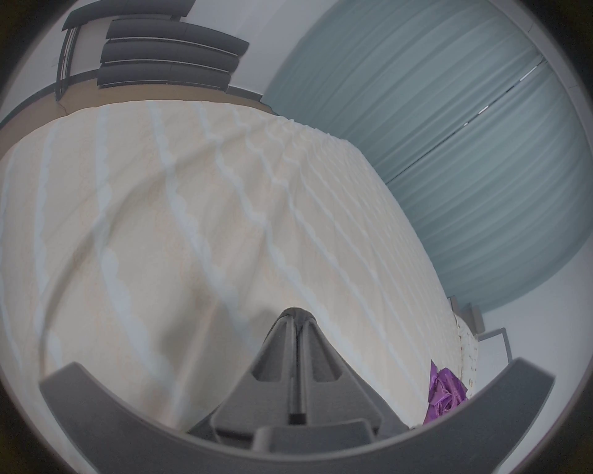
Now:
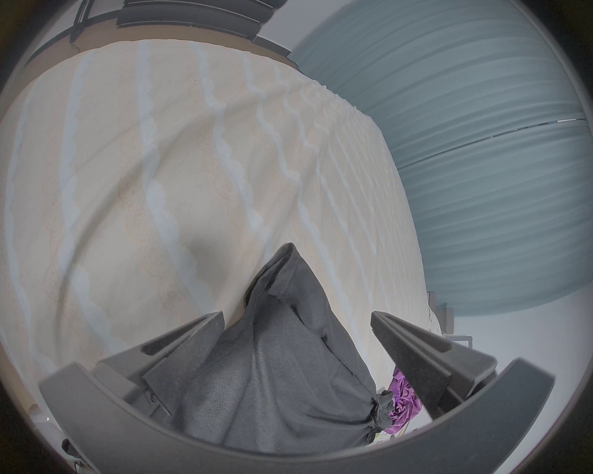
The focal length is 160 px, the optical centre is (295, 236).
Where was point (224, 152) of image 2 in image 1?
[175, 207]
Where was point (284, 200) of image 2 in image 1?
[249, 248]
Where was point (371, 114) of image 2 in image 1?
[347, 137]
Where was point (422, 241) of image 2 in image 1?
[428, 248]
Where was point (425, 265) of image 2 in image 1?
[438, 271]
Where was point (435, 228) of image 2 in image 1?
[438, 231]
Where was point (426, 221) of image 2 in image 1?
[428, 227]
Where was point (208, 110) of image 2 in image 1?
[159, 166]
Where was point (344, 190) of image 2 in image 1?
[326, 220]
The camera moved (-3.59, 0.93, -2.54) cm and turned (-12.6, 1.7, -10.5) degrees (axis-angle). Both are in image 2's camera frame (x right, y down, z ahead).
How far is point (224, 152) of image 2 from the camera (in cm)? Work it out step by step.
In image 1: (175, 207)
Lens distortion: too large to triangulate
Depth ≈ 13.8 cm
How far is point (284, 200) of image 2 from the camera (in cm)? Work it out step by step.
In image 1: (249, 248)
Lens distortion: small
Without the rotation = (249, 248) rotated by (12.6, -1.7, 10.5) degrees = (245, 203)
Disparity in x = 245 − 284 = -39 px
Pixels from centre = 245 − 295 = -50 px
Depth = (focal length × move right − pixels from centre × move ahead) ÷ disparity = (160 × (-3.59) − (-50) × (-2.54)) ÷ (-39) = (-574.4 − 127) ÷ (-39) = -701.4 ÷ (-39) = 18.0 cm
